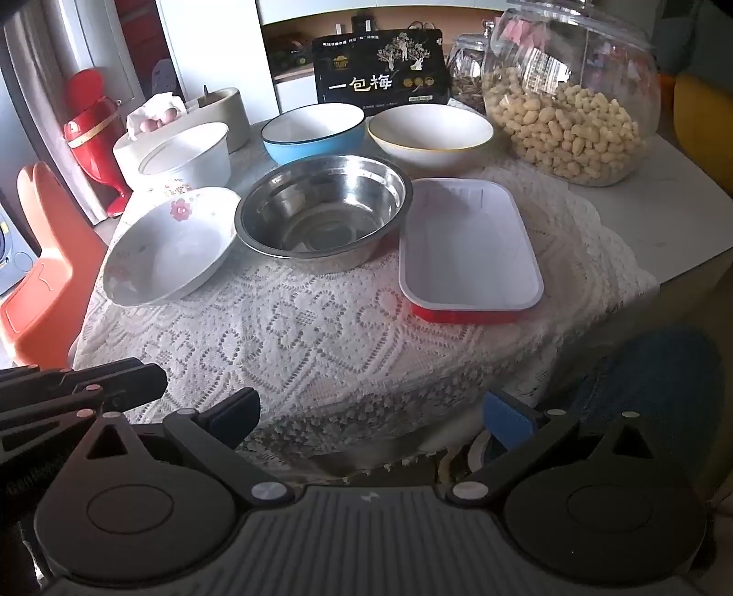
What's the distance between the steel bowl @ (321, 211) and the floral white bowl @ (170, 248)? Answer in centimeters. That's roughly 19.6 cm.
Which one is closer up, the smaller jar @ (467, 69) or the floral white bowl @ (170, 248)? The floral white bowl is nearer.
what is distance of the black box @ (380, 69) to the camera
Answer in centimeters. It's roughly 49.7 cm from the lens.
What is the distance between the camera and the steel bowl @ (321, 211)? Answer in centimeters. About 38.3 cm from the camera.
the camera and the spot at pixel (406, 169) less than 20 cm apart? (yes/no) no
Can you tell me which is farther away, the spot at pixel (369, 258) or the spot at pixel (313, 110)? the spot at pixel (313, 110)
